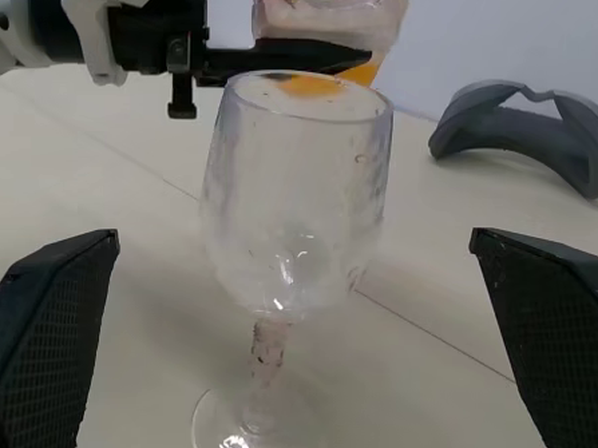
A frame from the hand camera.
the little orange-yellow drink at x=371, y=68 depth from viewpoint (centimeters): 23.4
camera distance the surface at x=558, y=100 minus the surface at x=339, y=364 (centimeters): 22.5
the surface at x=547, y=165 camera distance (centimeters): 58.6
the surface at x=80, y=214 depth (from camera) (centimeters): 39.9
